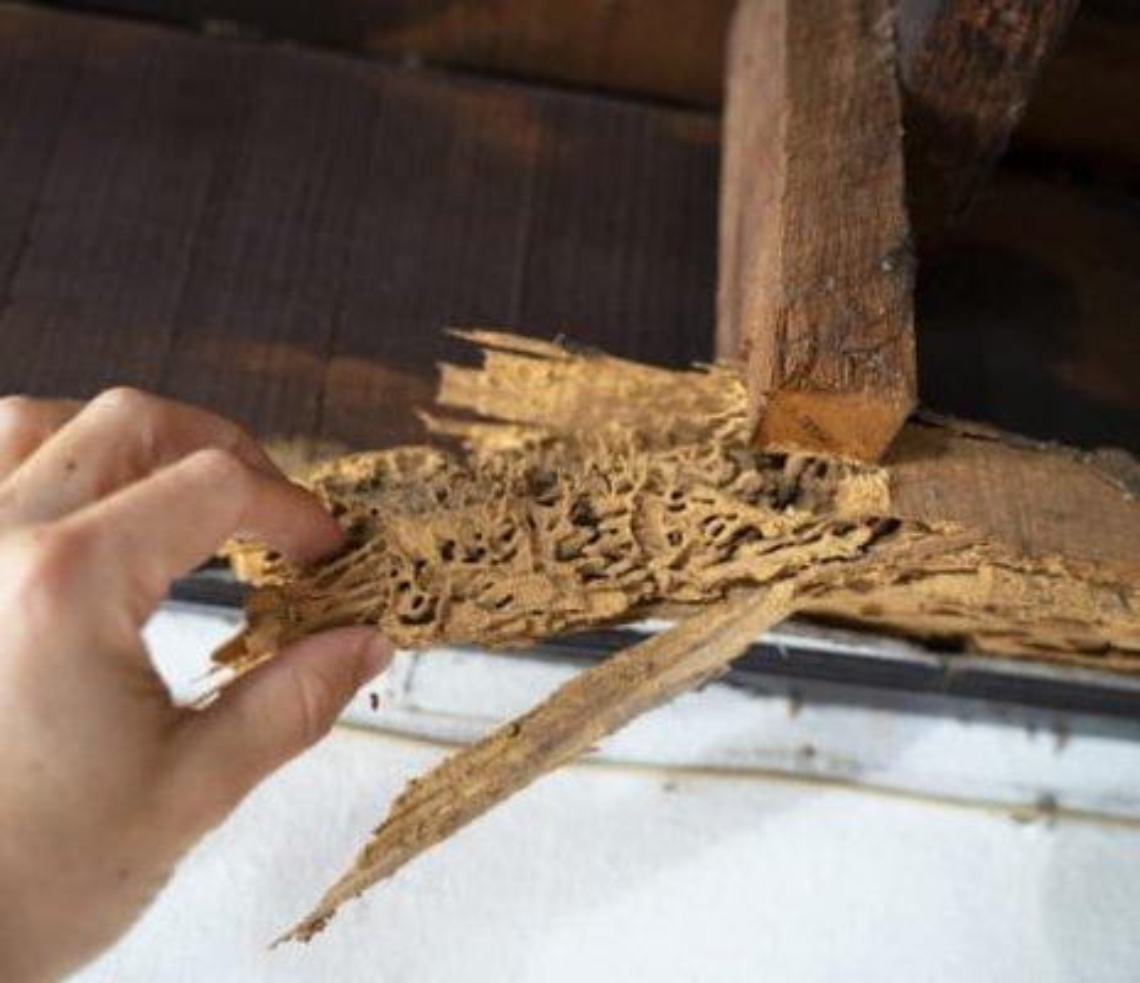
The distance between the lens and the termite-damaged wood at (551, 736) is 46.5 cm.
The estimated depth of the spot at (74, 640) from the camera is 38.9 cm.
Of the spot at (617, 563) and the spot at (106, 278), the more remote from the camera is the spot at (106, 278).
